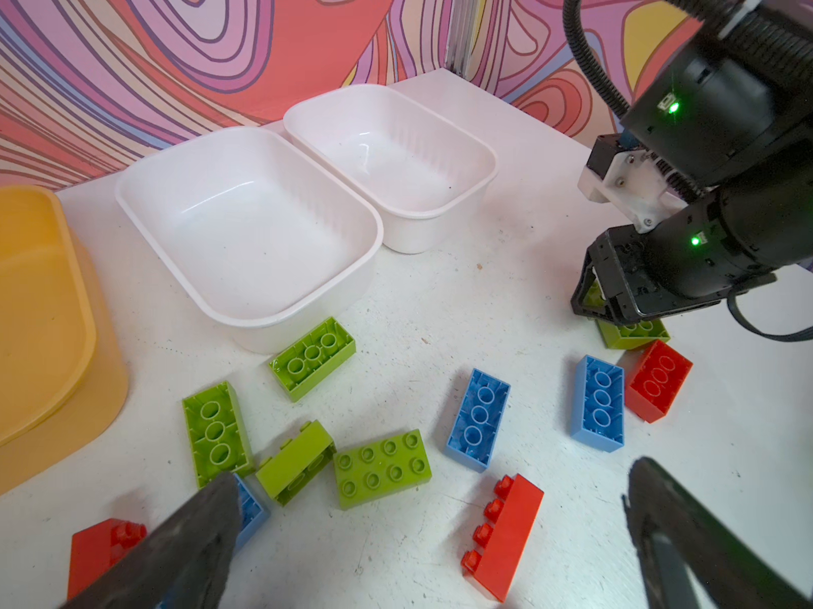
**what vertical direction in the picture gets the gripper closer to the red lego located at [511, 512], down or up?**
down

**Holding the camera still, in which sideways direction must the yellow tub located at [21, 373] be moved to be centred in the image?**
right

**gripper needs to avoid the red lego located at [511, 512] — move left or right?**
left

**which direction does the blue lego located at [254, 512] need to be dragged to reach the red lego located at [511, 512], right or left?**
right

